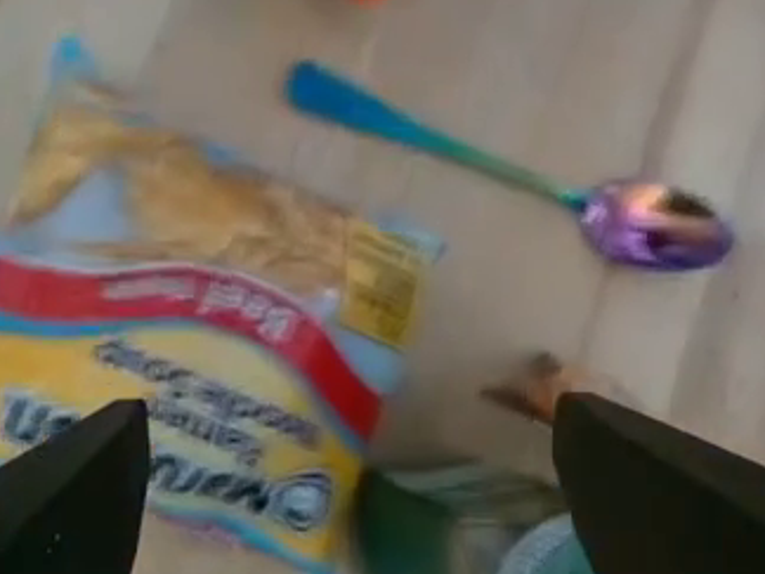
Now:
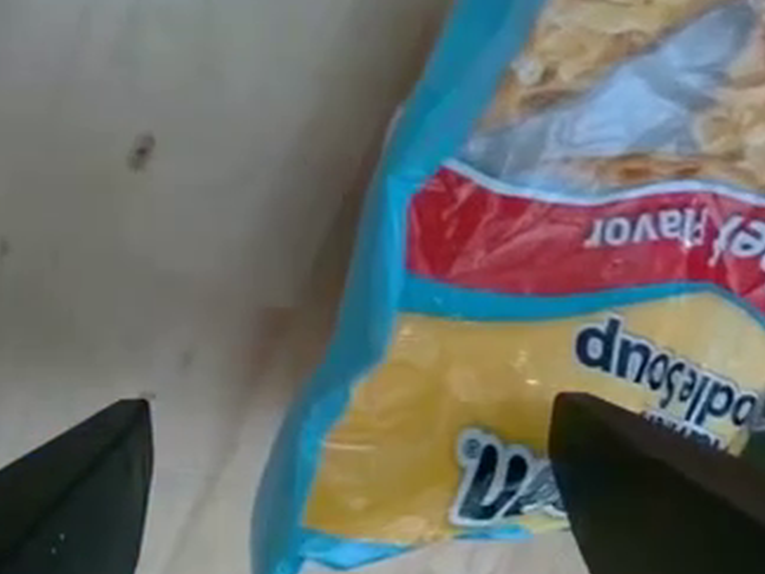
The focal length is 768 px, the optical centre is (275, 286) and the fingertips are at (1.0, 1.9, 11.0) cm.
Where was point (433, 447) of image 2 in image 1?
out of view
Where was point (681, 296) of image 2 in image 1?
[177, 328]
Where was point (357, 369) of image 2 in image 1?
out of view
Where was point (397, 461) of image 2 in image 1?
out of view
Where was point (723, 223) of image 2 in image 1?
[204, 286]
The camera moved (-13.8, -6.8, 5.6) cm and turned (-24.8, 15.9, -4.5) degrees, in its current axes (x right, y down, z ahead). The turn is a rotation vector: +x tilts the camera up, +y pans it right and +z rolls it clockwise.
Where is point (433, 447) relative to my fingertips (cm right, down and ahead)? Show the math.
Match in image 1: out of view, so can't triangulate
Estimated depth ≈ 10.6 cm
Right of the camera = (x − centre x) × depth / focal length = (433 − 275) × 10.6 / 768 = 2.2 cm
Down from the camera = (y − centre y) × depth / focal length = (447 − 286) × 10.6 / 768 = 2.2 cm
Offset = (right, down, depth) − fingertips = (2.2, 2.2, 10.6) − (1.0, 1.9, 11.0) = (1.2, 0.3, -0.4) cm
Would the fingertips close on that exact spot? yes
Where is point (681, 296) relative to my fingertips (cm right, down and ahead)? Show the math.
Match in image 1: (177, 328)
Lens distortion: small
Corrected for the turn = (177, 328) rotated by (24.8, -15.9, 4.5) degrees = (-64, -52)
Shift in x = -64 − 681 = -745 px
Pixels from centre = -64 − 275 = -339 px
Depth = (focal length × move right − pixels from centre × move ahead) / shift = (768 × (-13.8) − (-339) × 5.6) / (-745) = (-10598.4 − (-1898.4)) / (-745) = -8700 / (-745) = 11.7 cm
Right of the camera = (x − centre x) × depth / focal length = (681 − 275) × 11.7 / 768 = 6.2 cm
Down from the camera = (y − centre y) × depth / focal length = (296 − 286) × 11.7 / 768 = 0.2 cm
Offset = (right, down, depth) − fingertips = (6.2, 0.2, 11.7) − (1.0, 1.9, 11.0) = (5.2, -1.7, 0.7) cm
Would the fingertips close on that exact spot? no
